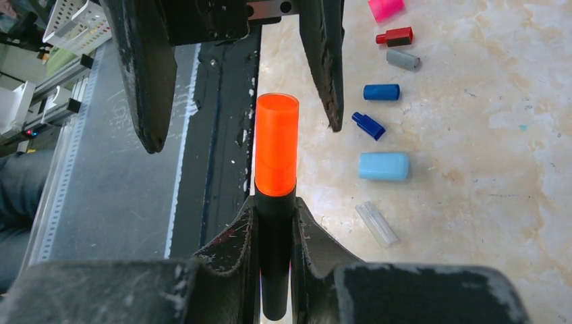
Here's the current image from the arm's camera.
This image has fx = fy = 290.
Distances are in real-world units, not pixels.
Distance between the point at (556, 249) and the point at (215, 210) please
31.3 cm.
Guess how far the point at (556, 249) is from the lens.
18.9 cm.
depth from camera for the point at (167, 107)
11.3 cm.
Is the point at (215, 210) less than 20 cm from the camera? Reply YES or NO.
NO.
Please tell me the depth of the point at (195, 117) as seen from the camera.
42.3 cm.
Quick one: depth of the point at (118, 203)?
47.2 cm.
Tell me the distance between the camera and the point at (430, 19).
27.9 cm.
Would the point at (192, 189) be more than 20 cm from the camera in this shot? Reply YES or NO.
YES.
